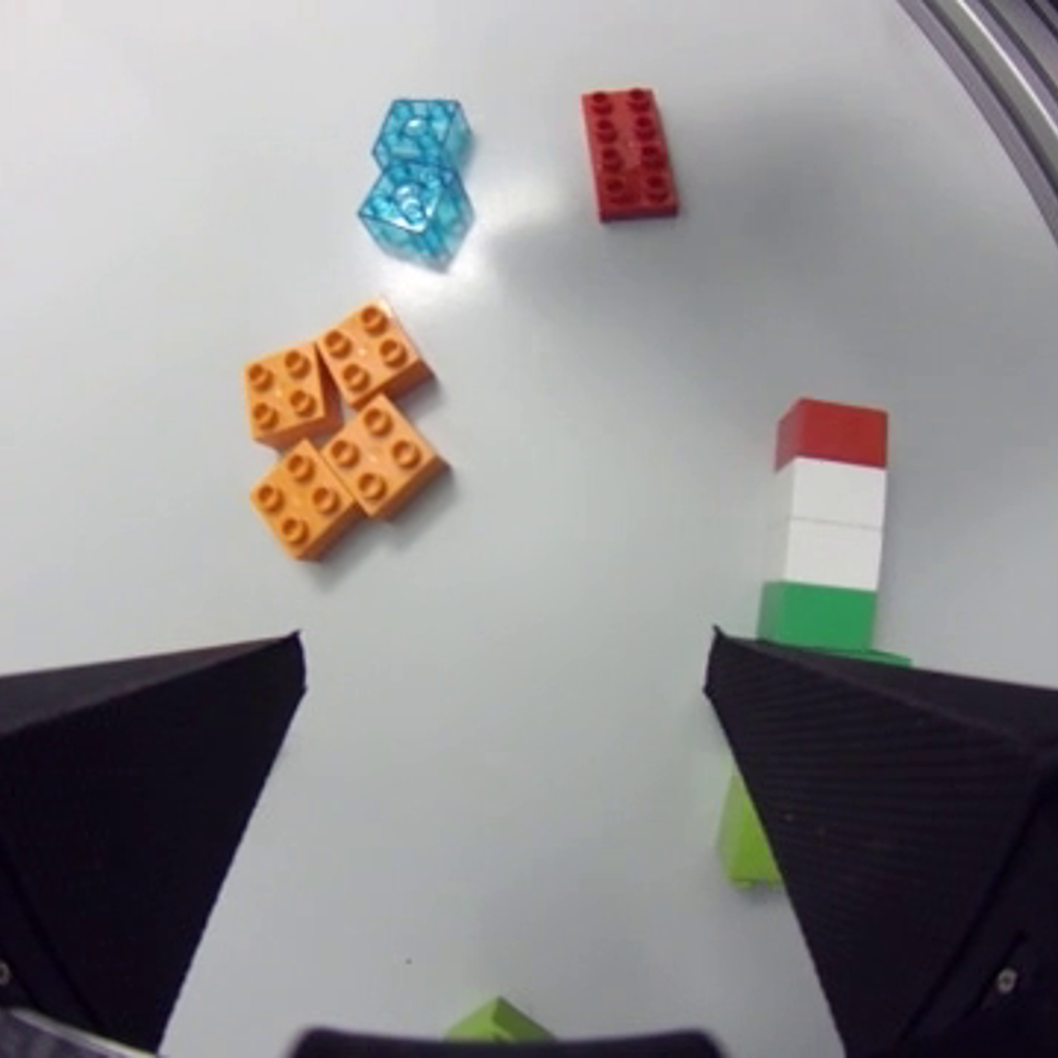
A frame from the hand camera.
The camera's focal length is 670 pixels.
> open gripper how much for the small orange plastic brick at pixel (377, 454)? Roughly is fine. Use a full sentence.
The width of the small orange plastic brick at pixel (377, 454) is 3 cm.
> Please tell me the depth of the blue brick at pixel (418, 210) as seen from the camera. Roughly is fine. Use a full sentence.
The camera sees the blue brick at pixel (418, 210) at a depth of 24 cm.
